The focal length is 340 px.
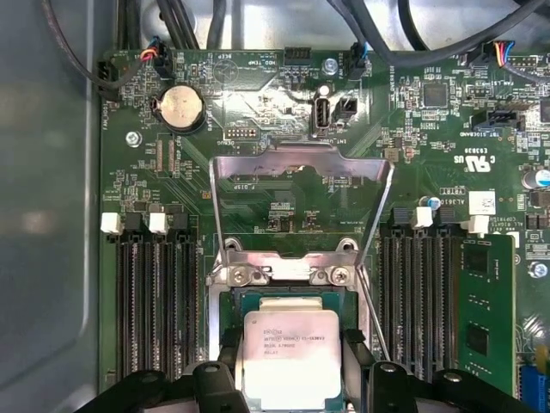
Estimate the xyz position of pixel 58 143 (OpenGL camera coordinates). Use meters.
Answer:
(-0.086, 0.027, -0.135)

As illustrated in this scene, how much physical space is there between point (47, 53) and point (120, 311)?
0.366 ft

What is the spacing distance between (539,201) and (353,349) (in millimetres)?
118

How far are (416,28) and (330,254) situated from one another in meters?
0.120

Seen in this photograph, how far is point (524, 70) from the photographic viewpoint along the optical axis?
167mm

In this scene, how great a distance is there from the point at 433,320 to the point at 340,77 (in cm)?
12.4

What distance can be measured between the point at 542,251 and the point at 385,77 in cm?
11.5

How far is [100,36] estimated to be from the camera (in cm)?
16.3

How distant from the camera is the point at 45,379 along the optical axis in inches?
4.98

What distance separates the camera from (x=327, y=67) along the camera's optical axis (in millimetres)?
164

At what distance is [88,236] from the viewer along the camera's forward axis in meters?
0.155

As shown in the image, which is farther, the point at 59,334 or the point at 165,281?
the point at 165,281

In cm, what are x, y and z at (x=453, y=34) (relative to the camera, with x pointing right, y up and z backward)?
(9.6, 9.4, -18.0)

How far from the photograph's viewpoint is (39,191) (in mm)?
124

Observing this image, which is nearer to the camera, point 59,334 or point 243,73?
point 59,334

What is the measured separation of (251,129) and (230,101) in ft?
0.056

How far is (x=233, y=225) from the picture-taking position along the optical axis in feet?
0.532

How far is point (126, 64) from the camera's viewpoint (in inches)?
6.45

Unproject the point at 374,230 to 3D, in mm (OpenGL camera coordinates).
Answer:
(49, -9, -164)

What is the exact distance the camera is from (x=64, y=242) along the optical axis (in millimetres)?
139
